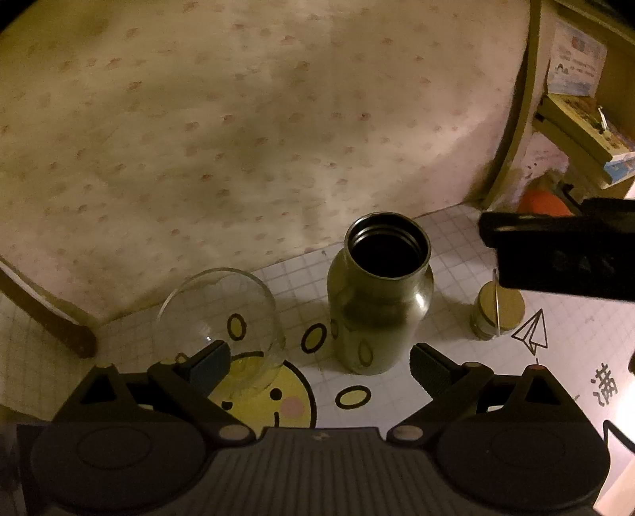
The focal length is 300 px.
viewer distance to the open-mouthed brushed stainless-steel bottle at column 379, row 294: 6.4 inches
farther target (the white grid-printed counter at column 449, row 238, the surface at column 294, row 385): the white grid-printed counter at column 449, row 238
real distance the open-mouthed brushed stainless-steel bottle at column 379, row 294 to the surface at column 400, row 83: 7.0 inches
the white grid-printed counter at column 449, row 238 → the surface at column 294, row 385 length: 10.0 inches
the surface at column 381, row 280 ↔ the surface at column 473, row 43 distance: 9.3 inches
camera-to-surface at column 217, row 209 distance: 10.2 inches
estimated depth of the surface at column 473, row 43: 7.1 inches
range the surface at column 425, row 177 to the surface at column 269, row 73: 8.4 inches
